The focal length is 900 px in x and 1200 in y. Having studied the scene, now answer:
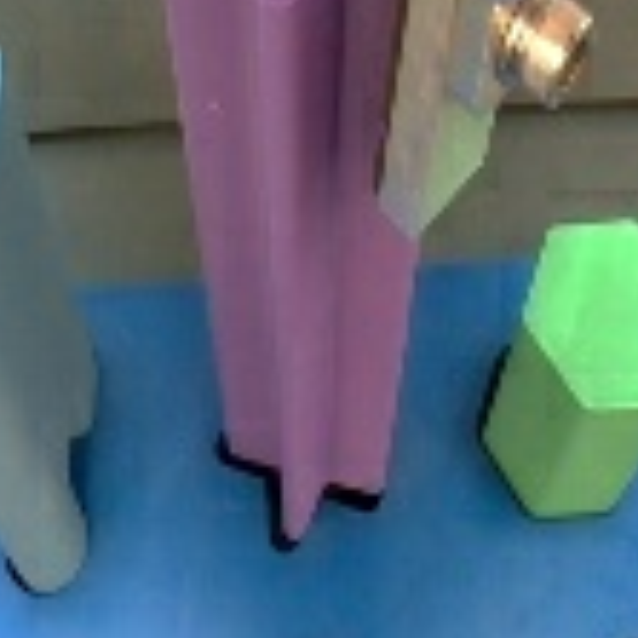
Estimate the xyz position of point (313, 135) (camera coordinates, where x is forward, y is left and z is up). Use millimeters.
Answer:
(137, 1, 21)

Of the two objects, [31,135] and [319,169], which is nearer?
[319,169]

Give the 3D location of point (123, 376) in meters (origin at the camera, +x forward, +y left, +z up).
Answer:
(0.258, 0.057, -0.012)

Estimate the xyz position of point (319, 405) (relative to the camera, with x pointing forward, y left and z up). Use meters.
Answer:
(0.196, 0.000, -0.014)

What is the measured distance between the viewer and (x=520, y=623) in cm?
23.5

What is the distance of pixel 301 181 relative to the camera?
0.459ft

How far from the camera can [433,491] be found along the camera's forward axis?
0.248 meters

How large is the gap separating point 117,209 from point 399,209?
0.226 m

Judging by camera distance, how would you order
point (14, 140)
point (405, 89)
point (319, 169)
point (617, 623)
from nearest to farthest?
point (405, 89)
point (319, 169)
point (14, 140)
point (617, 623)

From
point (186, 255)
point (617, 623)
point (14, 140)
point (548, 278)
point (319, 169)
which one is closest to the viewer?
point (319, 169)

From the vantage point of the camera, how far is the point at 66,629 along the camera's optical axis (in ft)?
0.758

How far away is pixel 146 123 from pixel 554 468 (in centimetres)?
19.6

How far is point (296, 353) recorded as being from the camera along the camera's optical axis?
6.71 inches

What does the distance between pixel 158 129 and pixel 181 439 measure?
0.133 meters

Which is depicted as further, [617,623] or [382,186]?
[617,623]

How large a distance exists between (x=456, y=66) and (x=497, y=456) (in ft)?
0.497

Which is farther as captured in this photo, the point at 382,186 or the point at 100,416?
the point at 100,416

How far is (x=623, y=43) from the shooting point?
0.349m

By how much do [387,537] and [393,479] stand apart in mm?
12

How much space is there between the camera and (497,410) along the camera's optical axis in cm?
23.9

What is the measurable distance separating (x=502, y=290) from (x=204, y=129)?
0.474 ft

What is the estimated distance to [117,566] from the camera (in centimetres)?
23.8

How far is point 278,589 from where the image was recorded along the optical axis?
0.777 ft
